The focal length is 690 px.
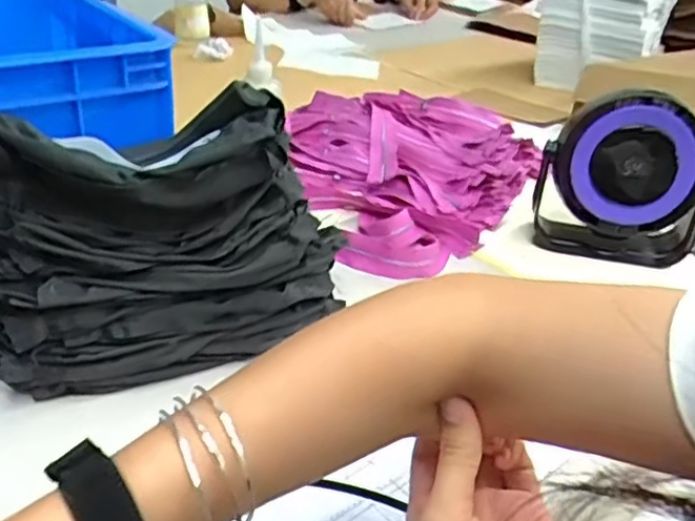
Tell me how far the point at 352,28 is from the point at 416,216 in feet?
4.474

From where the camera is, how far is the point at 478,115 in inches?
41.85

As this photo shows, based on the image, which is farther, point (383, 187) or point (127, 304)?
point (383, 187)

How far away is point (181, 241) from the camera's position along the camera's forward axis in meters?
0.494

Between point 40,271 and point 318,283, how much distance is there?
0.698 ft

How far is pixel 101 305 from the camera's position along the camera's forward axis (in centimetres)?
46.6

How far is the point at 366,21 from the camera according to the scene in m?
1.957

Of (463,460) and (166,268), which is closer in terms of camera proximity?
(463,460)

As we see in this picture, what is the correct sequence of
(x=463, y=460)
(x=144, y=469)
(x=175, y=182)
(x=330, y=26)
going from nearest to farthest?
(x=144, y=469), (x=463, y=460), (x=175, y=182), (x=330, y=26)

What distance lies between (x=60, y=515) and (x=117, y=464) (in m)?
0.027

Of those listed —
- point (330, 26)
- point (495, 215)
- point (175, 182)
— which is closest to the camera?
point (175, 182)

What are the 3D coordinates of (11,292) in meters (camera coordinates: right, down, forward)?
(-0.219, 0.021, 0.440)

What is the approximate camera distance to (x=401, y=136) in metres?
0.907

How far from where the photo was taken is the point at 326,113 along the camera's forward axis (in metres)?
0.935

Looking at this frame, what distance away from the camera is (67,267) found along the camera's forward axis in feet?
1.505

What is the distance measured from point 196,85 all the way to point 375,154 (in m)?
0.638

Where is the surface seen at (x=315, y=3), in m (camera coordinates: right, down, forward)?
(-0.082, -0.663, 1.779)

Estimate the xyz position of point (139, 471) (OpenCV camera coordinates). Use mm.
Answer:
(-79, 80, 258)

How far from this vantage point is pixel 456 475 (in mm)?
318

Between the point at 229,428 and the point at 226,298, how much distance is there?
0.778 ft

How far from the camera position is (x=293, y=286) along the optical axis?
1.767 feet

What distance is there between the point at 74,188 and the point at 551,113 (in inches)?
41.43
